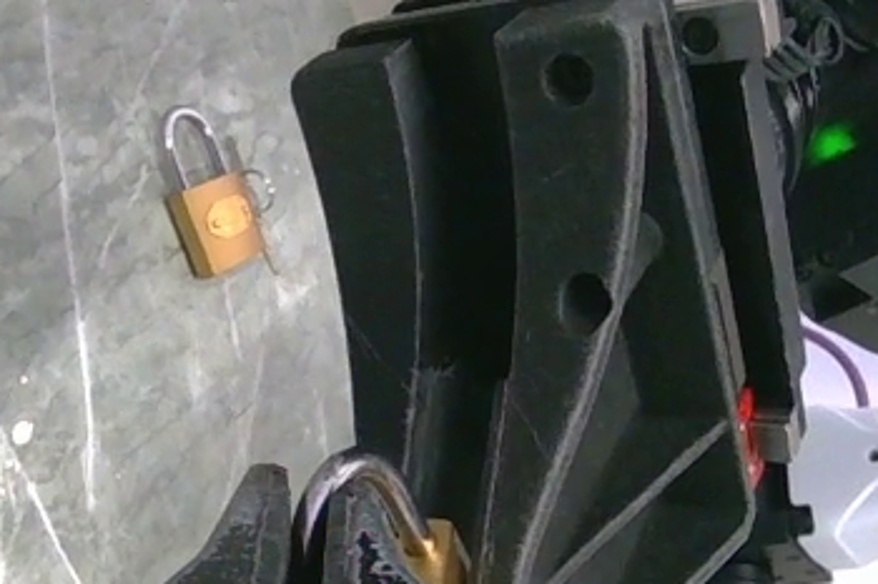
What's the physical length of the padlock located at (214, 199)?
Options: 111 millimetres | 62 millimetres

62 millimetres

